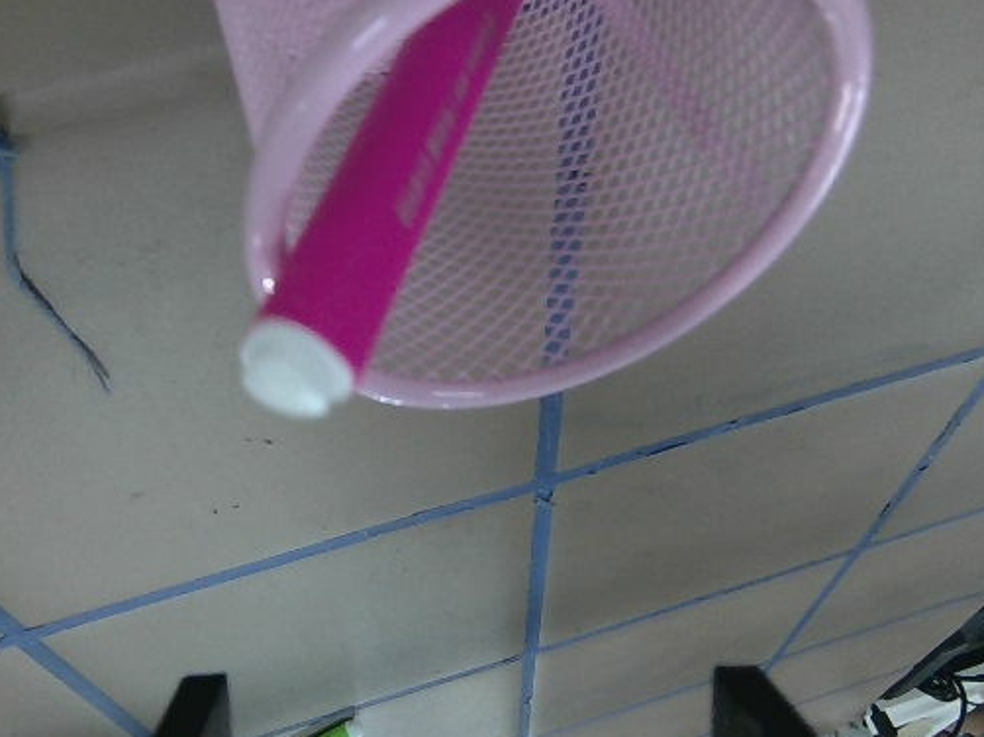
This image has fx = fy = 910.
<question>In which lateral direction, left or right, does the pink pen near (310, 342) sit relative to the gripper?</question>
<answer>From what I can see, left.</answer>
<question>Teleop check: in the wrist view, should I jog up or down to line up with the pink pen, and how far in mm?</question>
<answer>Roughly 66 mm up.</answer>
